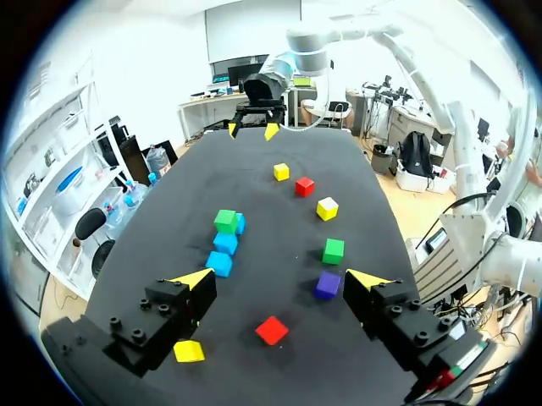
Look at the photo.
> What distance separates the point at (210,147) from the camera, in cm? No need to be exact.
Around 64 cm
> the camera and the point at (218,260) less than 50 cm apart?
Yes
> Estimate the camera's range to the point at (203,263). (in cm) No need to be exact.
Around 29 cm
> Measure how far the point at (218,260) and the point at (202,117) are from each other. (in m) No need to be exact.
Around 3.59 m
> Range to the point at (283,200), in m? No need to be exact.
Around 0.40 m
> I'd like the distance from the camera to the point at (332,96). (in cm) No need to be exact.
Around 182 cm
